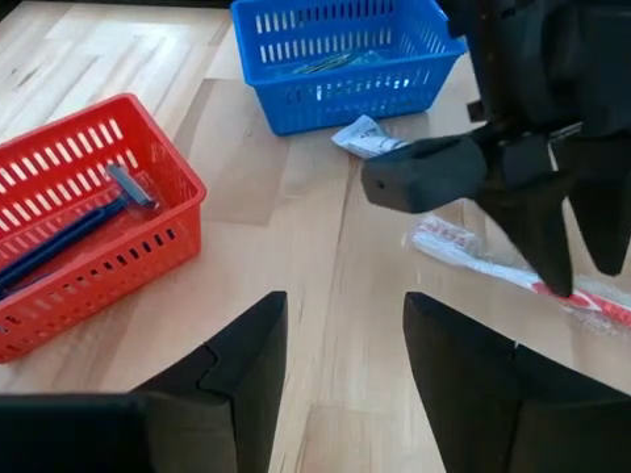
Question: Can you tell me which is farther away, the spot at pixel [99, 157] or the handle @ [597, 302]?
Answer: spot at pixel [99, 157]

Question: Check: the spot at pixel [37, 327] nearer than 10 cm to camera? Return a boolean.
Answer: false

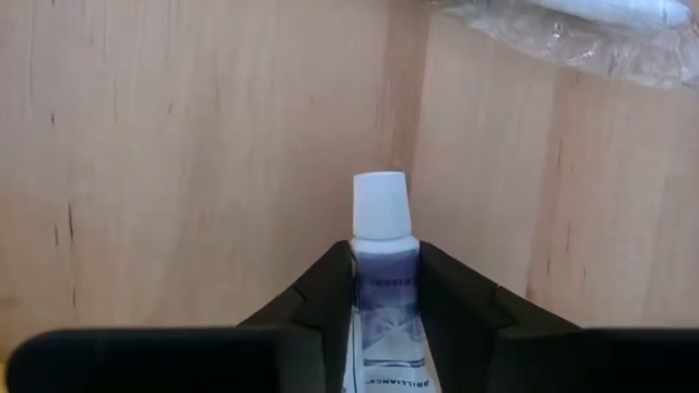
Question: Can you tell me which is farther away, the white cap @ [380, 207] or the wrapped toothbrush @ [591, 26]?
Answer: wrapped toothbrush

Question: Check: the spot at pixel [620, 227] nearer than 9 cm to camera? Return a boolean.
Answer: false

